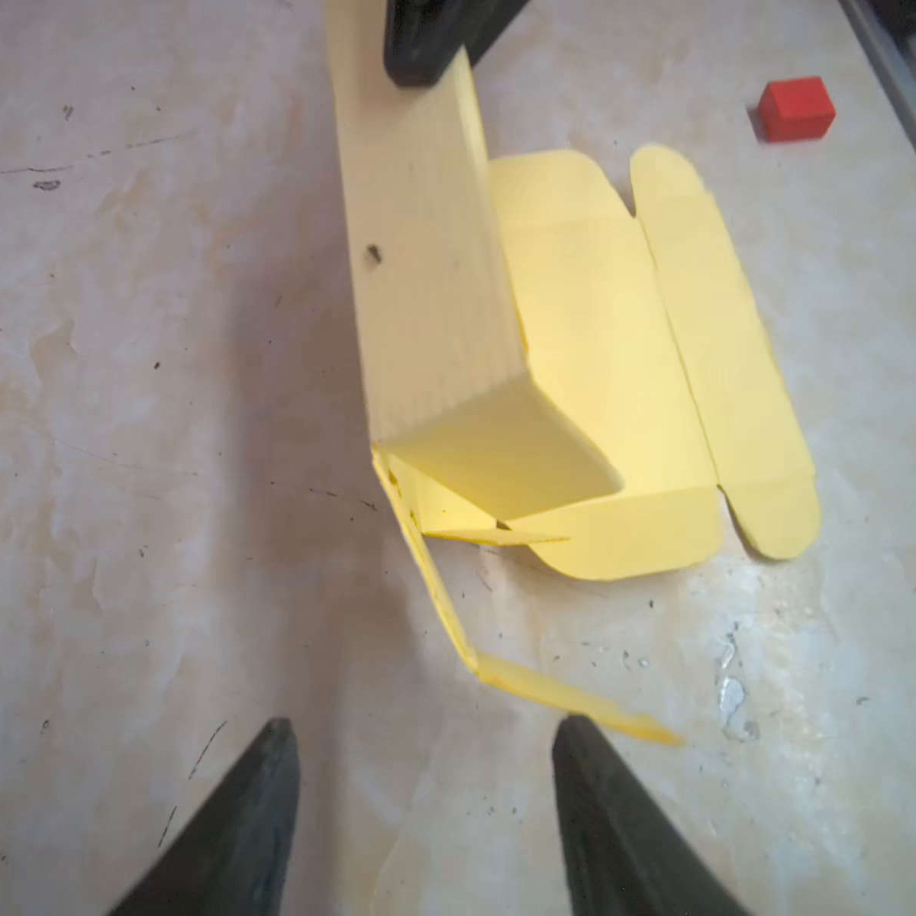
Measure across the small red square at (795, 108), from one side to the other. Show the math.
Real size ≈ 3.3 cm
Edge pixels: (792, 80), (799, 139)
Size in pixels = √((799 - 792)² + (139 - 80)²) = 59 px
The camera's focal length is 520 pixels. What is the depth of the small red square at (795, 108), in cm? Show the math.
Depth = focal length × real size / size in pixels = 520 × 3.3 / 59 = 29.1 cm
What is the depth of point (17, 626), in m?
0.25
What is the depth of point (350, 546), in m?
0.24
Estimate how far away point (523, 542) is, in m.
0.23
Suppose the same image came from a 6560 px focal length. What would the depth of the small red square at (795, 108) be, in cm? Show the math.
Depth = focal length × real size / size in pixels = 6560 × 3.3 / 59 = 366.9 cm
